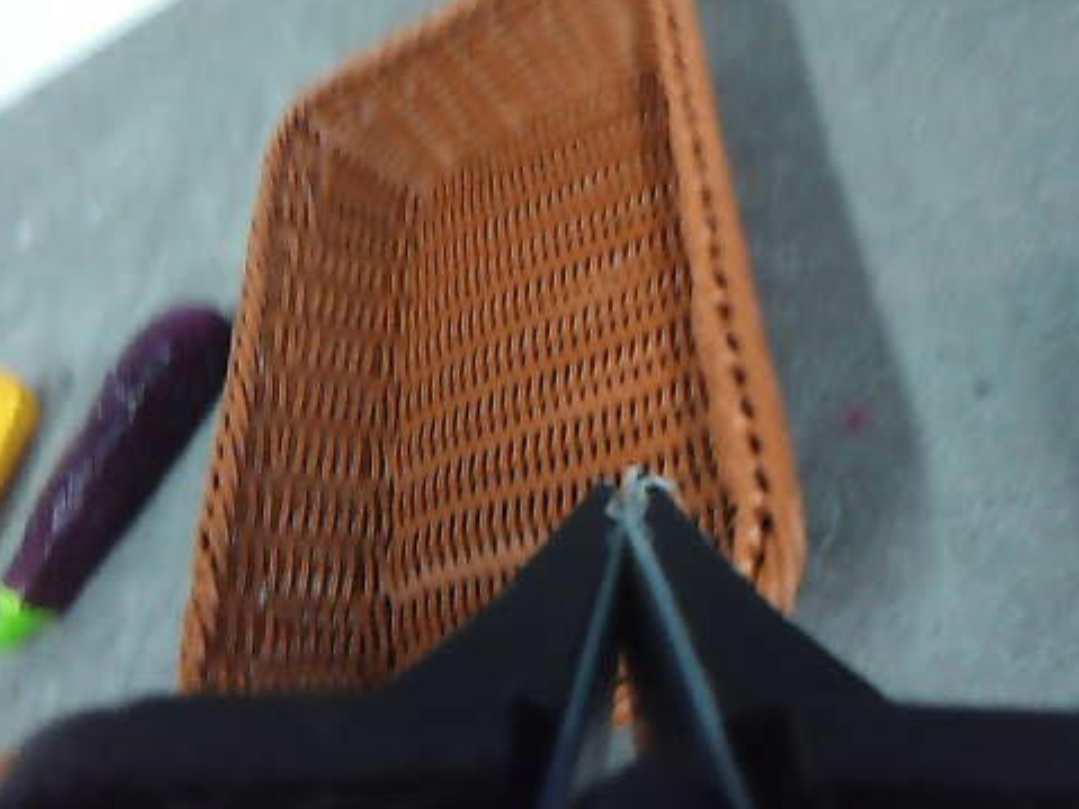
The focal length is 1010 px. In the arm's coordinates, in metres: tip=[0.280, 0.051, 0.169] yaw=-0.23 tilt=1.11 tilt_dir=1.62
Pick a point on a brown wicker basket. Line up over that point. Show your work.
Brown wicker basket: at (494, 354)
Spot straight below the gripper: (962, 778)
Offset right in the image ≈ -0.131 m
Offset up in the image ≈ 0.150 m
Image right, in the arm's axes = (cos(yaw), sin(yaw)) = (cos(-0.23), sin(-0.23)) = (0.974, -0.228)
Image up, in the arm's axes = (-sin(yaw), cos(yaw)) = (0.228, 0.974)
Move = offset right · image right + offset up · image up = -0.131 · (0.974, -0.228) + 0.150 · (0.228, 0.974) = (-0.093, 0.176) m
Target = tip + move = (0.280, 0.051) + (-0.093, 0.176) = (0.187, 0.227) m
Length of the move = √((-0.093)² + 0.176²) = 0.199 m
Lined up already (within 0.02 m)? 0.199 ≥ 0.02, so no
